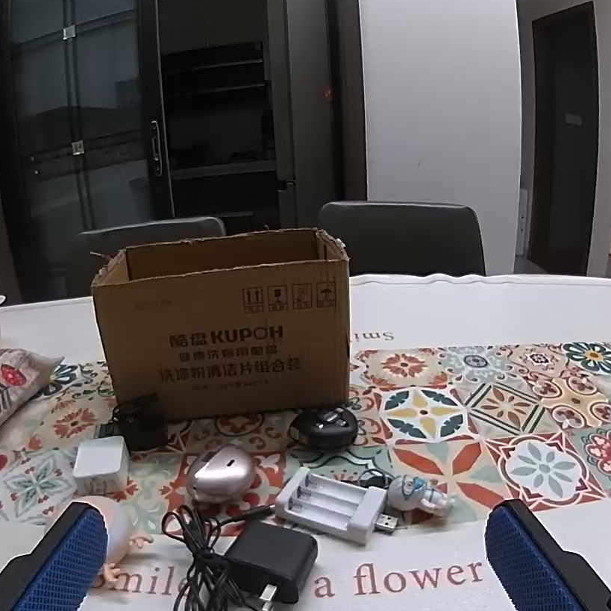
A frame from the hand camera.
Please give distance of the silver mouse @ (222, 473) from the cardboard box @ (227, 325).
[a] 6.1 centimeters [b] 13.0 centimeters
[b]
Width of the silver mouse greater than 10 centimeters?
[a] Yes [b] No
[b]
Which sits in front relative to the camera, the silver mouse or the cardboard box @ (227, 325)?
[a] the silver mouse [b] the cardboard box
[a]
